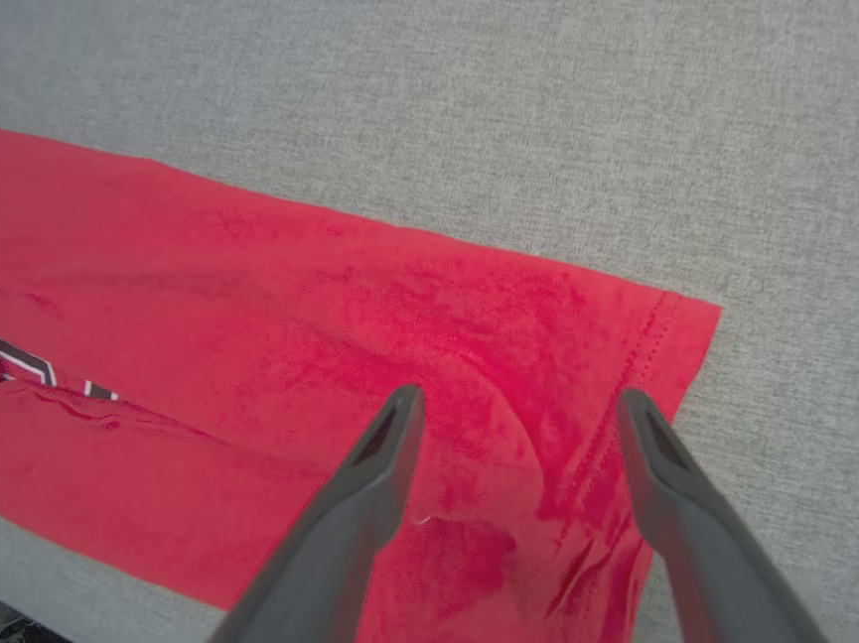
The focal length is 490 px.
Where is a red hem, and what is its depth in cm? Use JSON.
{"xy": [581, 397], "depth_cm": 14.8}
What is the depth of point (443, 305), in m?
0.159
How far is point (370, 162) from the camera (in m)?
0.175
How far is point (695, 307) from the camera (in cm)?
14.7
